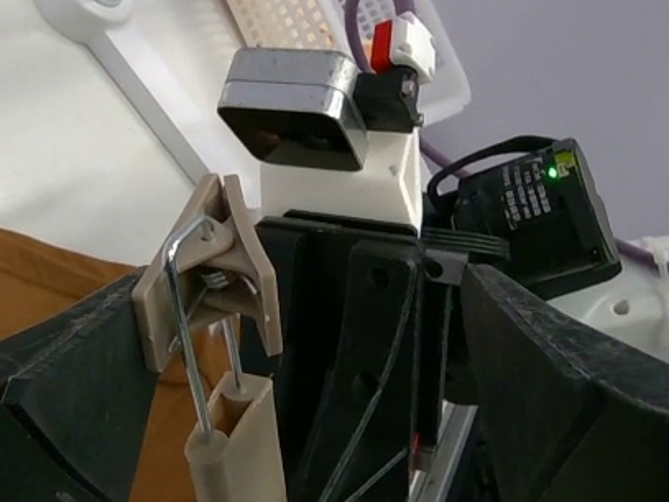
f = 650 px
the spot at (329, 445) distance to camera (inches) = 7.8
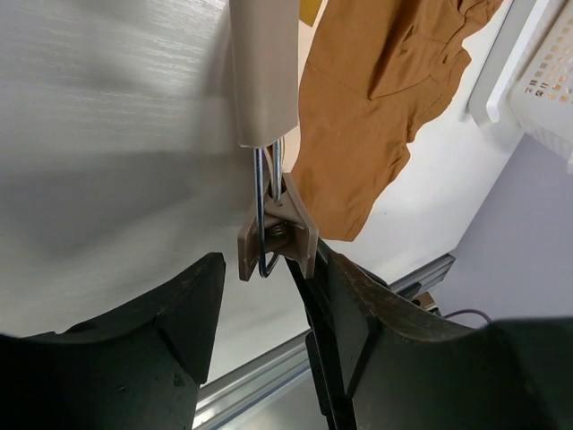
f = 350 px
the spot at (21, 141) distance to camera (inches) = 4.5
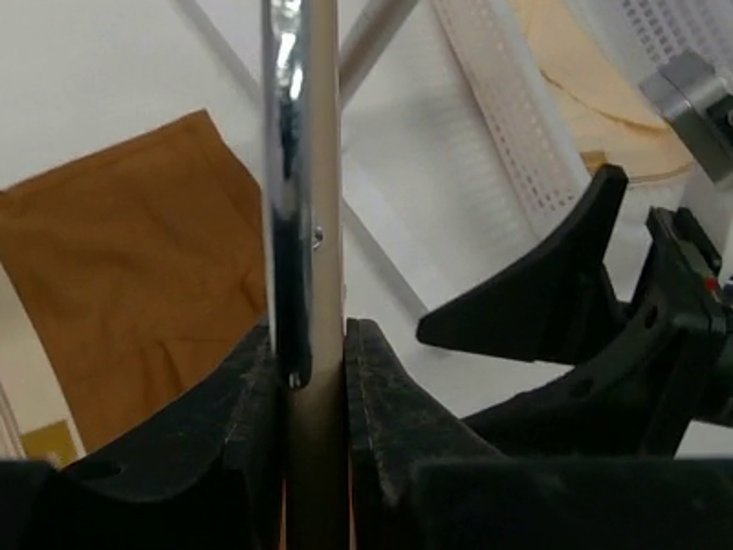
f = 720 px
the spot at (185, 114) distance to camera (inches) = 19.3
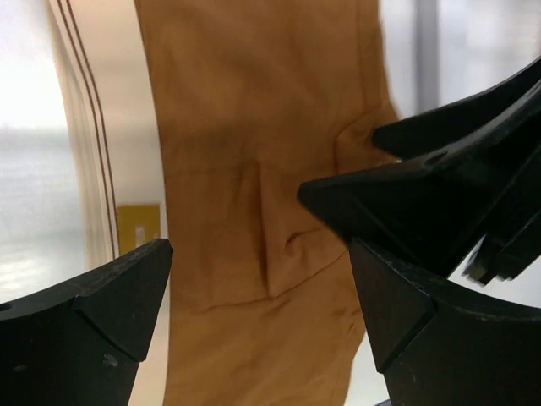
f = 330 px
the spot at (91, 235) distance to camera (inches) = 7.6
